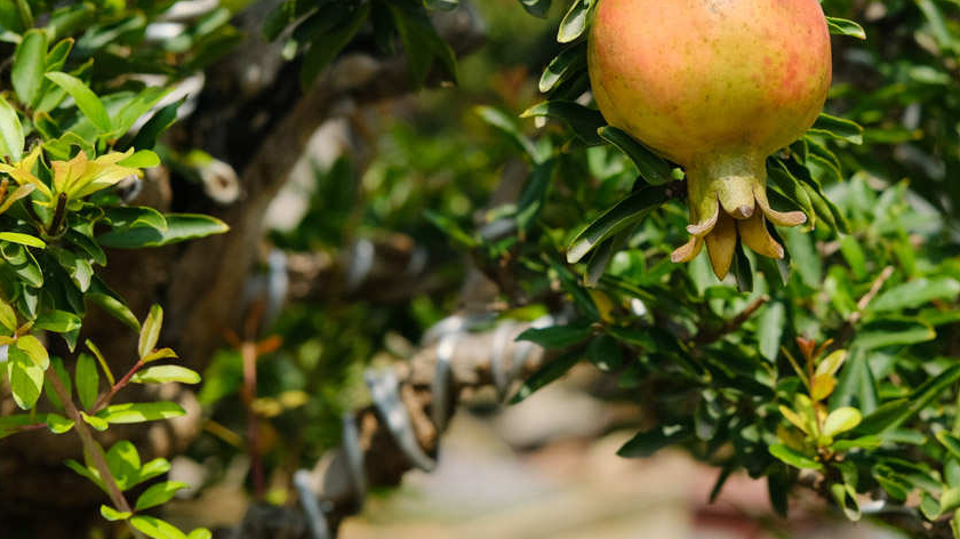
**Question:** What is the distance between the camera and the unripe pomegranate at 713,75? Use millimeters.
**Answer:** 357 millimetres

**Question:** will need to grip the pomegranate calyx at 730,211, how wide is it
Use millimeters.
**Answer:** 28 millimetres

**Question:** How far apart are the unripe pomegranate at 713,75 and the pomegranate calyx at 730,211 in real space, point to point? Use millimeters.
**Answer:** 33 millimetres

